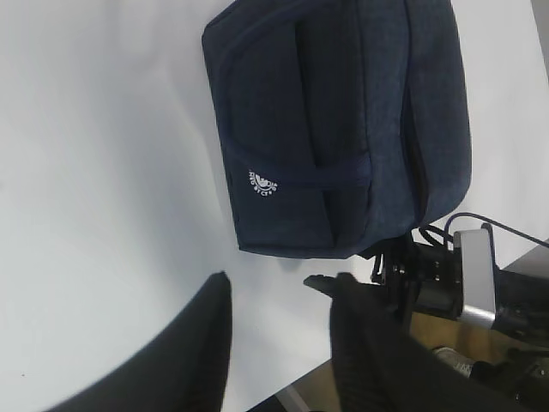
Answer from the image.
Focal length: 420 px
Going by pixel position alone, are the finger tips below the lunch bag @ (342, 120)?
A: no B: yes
B
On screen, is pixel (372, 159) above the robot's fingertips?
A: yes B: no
A
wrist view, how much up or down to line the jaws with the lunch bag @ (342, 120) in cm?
1.8 centimetres up.
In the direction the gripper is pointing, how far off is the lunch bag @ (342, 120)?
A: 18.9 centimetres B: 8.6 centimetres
A
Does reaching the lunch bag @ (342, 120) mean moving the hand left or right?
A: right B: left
A
